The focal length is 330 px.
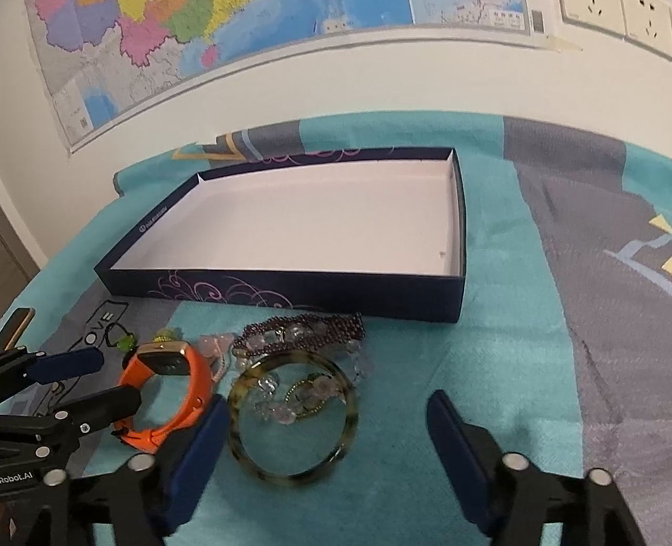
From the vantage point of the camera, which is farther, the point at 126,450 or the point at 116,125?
the point at 116,125

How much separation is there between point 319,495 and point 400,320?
9.8 cm

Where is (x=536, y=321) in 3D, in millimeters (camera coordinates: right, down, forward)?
(109, 23, 151)

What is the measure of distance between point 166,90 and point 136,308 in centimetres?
39.6

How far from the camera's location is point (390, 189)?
28.4 cm

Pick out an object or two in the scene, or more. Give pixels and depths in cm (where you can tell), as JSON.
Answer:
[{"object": "wall map", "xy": [229, 20]}, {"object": "tortoiseshell bangle", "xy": [292, 420]}, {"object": "bead bracelet", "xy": [308, 328]}, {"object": "cloth", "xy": [508, 331], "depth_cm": 15.0}]

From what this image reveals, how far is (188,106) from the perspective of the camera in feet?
1.413

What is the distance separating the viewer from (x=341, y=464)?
0.382 feet

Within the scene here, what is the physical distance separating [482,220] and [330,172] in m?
0.160

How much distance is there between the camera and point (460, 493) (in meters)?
0.069

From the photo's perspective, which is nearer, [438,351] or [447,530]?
[447,530]

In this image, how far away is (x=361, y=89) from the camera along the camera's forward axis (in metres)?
0.358

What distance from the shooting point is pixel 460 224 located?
0.631ft

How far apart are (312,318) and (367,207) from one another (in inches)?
5.10

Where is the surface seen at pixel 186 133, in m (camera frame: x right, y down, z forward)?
(-0.244, -0.241, 0.465)

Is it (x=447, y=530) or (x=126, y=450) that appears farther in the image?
(x=126, y=450)

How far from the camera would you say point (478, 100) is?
319mm

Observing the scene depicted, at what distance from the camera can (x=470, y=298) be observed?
0.567 feet
